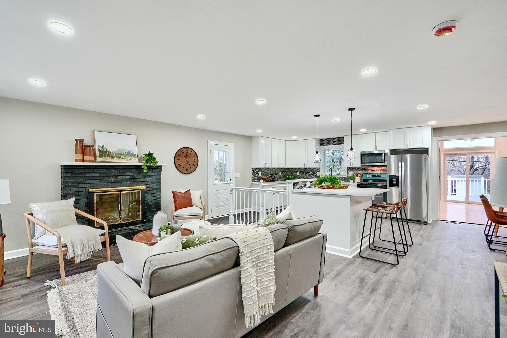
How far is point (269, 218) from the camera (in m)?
2.205
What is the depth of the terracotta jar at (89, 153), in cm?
410.2
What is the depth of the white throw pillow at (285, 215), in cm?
242.6
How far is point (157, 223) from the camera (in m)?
3.014
